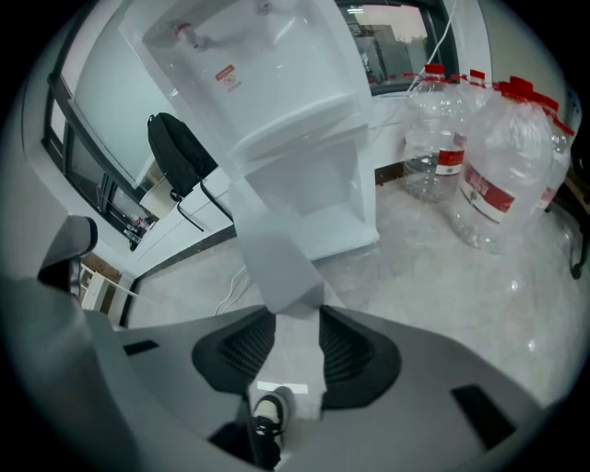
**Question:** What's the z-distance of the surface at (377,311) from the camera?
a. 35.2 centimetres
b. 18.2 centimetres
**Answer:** a.

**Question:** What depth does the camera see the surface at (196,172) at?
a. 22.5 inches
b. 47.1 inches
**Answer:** a.

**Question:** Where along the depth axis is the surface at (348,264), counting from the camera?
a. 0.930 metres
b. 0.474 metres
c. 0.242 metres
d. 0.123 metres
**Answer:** b.

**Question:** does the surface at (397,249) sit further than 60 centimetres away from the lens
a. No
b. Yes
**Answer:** a.

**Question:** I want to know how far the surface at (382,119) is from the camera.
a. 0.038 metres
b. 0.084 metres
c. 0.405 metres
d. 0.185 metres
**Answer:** c.

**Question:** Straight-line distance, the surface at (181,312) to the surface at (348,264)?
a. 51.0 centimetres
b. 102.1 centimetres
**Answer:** b.

